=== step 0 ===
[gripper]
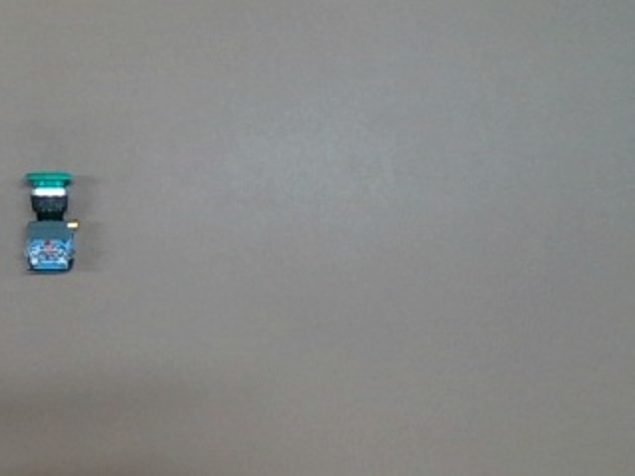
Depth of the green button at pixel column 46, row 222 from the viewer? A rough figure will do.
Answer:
Looks like 59 cm.
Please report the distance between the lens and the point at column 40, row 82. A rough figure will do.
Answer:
That's 62 cm.
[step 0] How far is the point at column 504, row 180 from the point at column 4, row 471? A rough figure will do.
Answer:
roughly 49 cm
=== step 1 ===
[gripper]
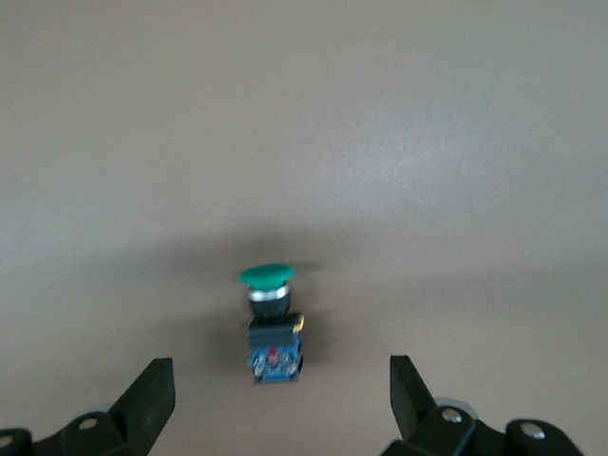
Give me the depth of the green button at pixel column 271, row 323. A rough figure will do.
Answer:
Roughly 26 cm from the viewpoint.
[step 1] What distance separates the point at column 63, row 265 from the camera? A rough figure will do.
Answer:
Estimated at 29 cm.
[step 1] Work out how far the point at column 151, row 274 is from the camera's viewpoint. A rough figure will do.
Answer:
29 cm or so.
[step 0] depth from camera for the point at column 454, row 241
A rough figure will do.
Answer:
Depth: 67 cm.
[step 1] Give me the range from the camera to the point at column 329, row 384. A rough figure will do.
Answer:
Close to 28 cm.
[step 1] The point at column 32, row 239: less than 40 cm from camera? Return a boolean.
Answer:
true
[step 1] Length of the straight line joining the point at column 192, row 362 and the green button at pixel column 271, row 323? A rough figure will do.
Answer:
About 8 cm, straight-line.
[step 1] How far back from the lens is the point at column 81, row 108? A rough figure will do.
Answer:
I'd say 28 cm.
